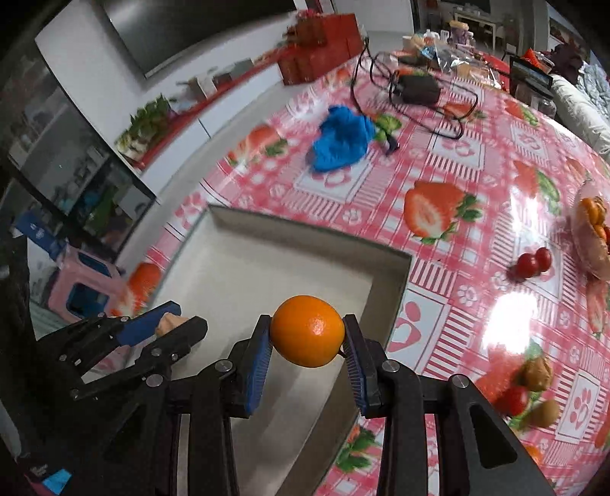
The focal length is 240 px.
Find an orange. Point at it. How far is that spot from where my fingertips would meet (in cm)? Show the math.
Where the fingertips would meet: at (309, 325), depth ≈ 12.9 cm
Orange: at (307, 330), depth ≈ 10.0 cm
Forward = object depth - fingertip depth = 10.0 - 12.9 = -2.9 cm
Right of the fingertips ≈ -0.1 cm
Down from the fingertips ≈ -0.6 cm
Distance = √(forward² + right² + down²) = √((-2.9)² + (-0.1)² + (-0.6)²) = 3.0 cm
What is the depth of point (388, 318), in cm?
16.8
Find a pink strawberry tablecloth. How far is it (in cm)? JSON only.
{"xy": [439, 172], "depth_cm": 22.1}
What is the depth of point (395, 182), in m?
0.228
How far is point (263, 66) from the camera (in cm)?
140.0
